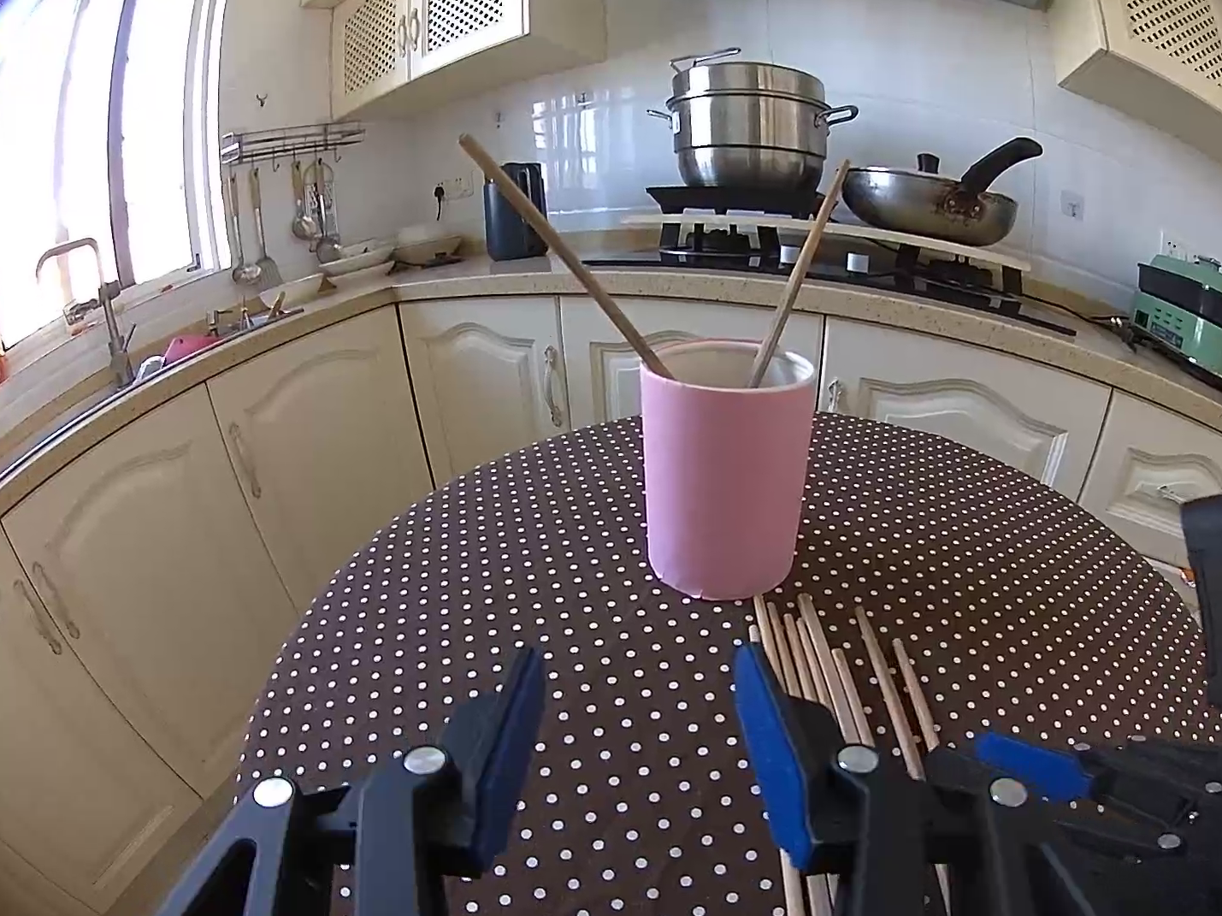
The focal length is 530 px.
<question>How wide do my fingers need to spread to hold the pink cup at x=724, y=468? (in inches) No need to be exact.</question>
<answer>I'd estimate 3 inches.</answer>
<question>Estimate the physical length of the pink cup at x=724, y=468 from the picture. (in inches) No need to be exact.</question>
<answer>5 inches or so.</answer>
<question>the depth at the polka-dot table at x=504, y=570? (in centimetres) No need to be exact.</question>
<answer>I'd estimate 29 centimetres.</answer>
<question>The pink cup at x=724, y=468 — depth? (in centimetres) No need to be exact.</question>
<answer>Estimated at 22 centimetres.</answer>
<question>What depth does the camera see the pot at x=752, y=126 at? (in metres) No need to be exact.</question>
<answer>It's about 0.65 metres away.</answer>
